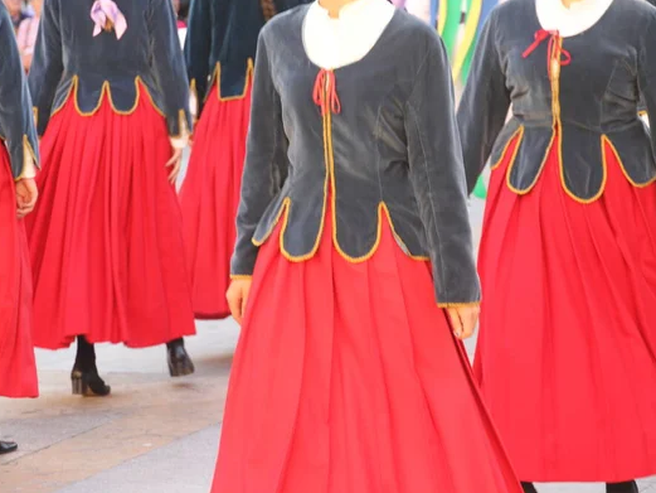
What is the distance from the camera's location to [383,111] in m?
5.11

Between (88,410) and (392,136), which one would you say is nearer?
(392,136)

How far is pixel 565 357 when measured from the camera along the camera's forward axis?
21.4 feet

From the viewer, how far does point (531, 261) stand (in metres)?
6.61

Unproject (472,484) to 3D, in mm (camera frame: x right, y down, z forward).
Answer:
(293, 481, 5009)

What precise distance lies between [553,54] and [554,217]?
431 mm

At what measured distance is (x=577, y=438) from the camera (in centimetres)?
644

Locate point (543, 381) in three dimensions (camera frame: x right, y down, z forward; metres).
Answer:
(0.57, 0.35, 6.51)

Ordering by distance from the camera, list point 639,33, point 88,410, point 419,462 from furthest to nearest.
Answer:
point 88,410 → point 639,33 → point 419,462

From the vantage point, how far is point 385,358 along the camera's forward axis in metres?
5.07

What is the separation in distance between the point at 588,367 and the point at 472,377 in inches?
52.7

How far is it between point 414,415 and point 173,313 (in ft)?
15.9

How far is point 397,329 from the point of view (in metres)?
5.10

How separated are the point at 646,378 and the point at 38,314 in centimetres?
357

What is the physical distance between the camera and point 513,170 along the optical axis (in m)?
6.70

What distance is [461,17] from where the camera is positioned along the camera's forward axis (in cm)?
1333

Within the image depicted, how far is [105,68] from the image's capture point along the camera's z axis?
9543 mm

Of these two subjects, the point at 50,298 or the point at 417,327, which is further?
the point at 50,298

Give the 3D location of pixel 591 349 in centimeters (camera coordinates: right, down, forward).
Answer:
(69, 27, 651)

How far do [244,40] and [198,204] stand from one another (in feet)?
2.72

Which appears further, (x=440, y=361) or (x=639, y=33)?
(x=639, y=33)

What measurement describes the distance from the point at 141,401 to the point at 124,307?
494 mm

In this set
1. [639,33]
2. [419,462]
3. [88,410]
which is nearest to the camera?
[419,462]
